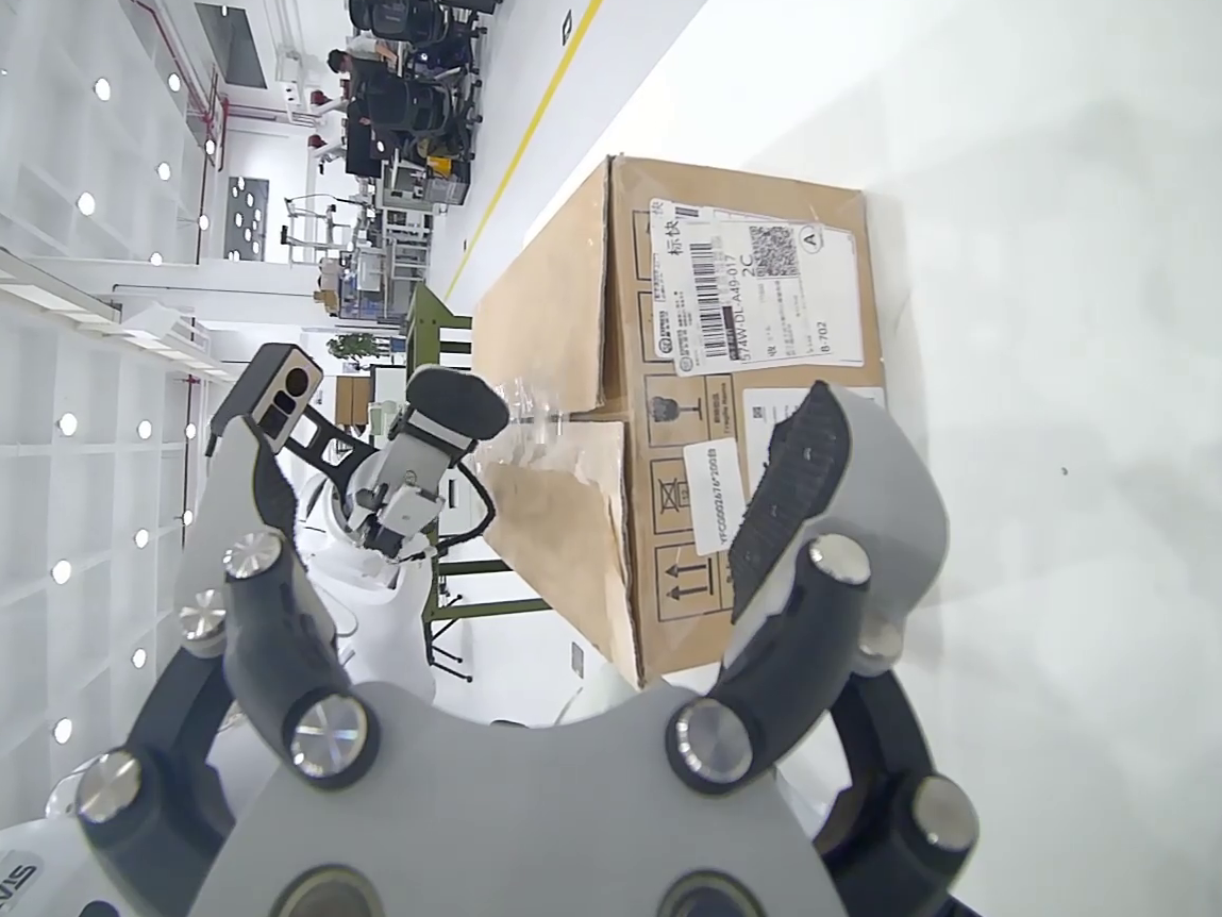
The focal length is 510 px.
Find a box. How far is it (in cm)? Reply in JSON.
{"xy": [765, 294], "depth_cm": 24.9}
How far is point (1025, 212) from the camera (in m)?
0.20
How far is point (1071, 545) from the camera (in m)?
0.19
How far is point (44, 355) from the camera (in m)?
4.65
